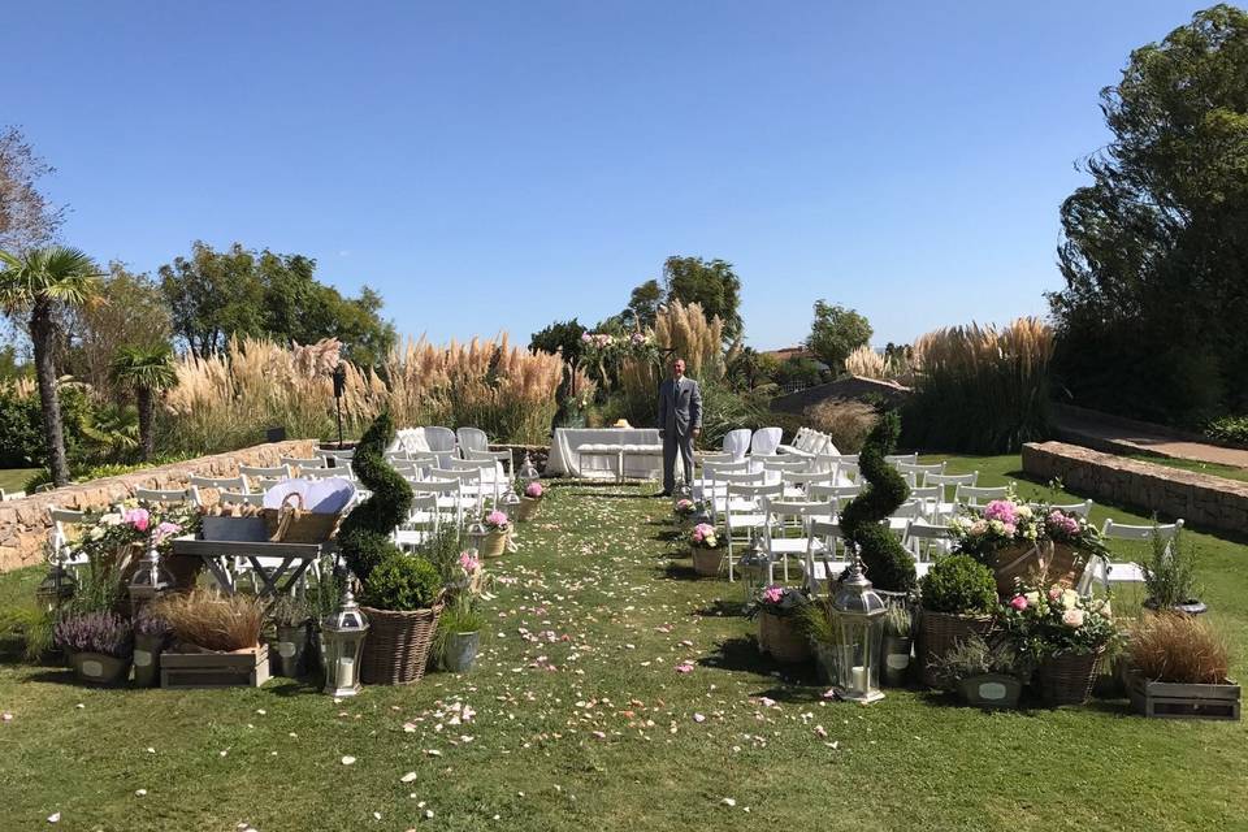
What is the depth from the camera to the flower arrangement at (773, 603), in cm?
454.3
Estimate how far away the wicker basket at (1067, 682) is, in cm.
391.2
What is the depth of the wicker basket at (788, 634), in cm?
456.6
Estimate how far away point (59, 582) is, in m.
4.56
